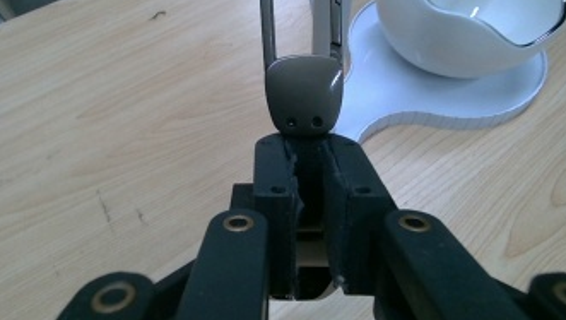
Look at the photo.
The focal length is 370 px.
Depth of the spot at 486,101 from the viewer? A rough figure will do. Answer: 30 centimetres
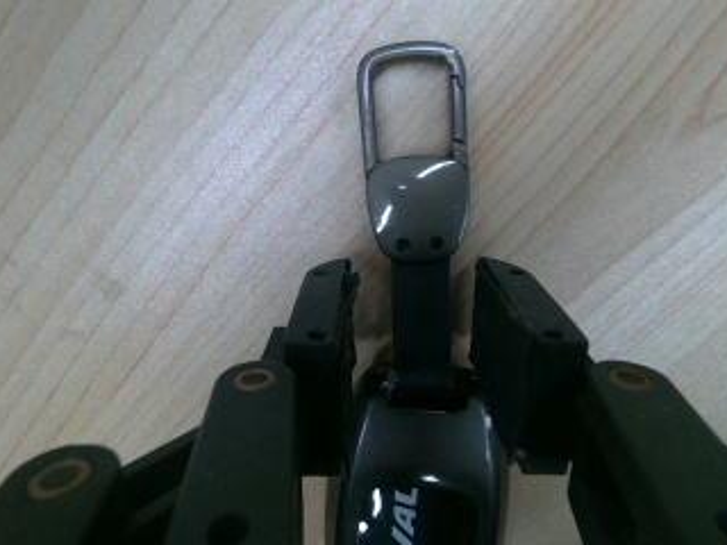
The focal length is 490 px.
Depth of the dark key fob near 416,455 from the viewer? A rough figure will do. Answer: 9 centimetres
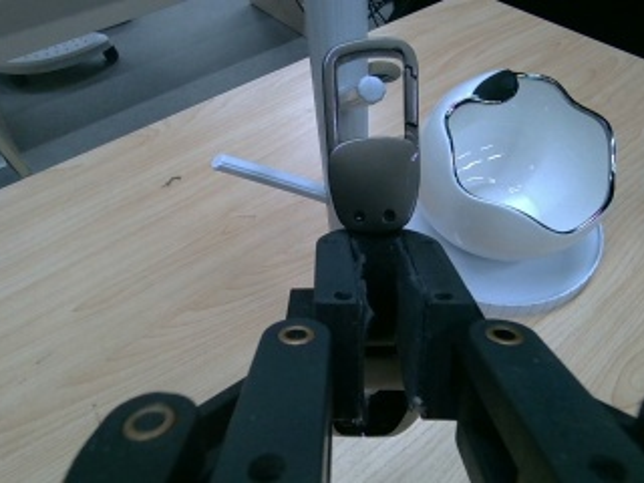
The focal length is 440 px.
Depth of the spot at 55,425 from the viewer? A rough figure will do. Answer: 28 centimetres
